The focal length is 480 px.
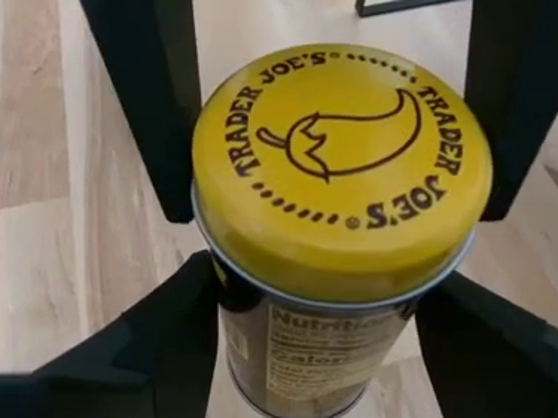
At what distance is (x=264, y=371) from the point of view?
0.107 meters

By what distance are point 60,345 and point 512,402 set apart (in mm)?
241

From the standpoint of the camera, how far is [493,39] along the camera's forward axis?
8.3cm

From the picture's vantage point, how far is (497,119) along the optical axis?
3.08 inches

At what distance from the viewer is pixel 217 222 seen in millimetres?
73

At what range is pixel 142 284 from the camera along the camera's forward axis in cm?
27.4

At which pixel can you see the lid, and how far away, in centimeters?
(341, 171), 7.1 centimeters

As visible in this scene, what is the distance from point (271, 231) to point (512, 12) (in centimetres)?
5.3

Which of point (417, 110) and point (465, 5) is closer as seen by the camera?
point (417, 110)

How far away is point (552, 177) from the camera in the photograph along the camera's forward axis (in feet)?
1.078

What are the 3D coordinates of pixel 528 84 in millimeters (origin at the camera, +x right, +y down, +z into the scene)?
(39, -19, 75)

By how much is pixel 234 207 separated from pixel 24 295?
0.799ft

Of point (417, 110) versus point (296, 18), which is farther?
point (296, 18)

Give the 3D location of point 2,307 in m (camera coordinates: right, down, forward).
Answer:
(-0.152, 0.054, 0.263)

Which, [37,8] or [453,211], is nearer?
[453,211]

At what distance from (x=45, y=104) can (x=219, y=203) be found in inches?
12.61

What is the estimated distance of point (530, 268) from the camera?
29.2 centimetres

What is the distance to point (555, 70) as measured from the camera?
74 mm
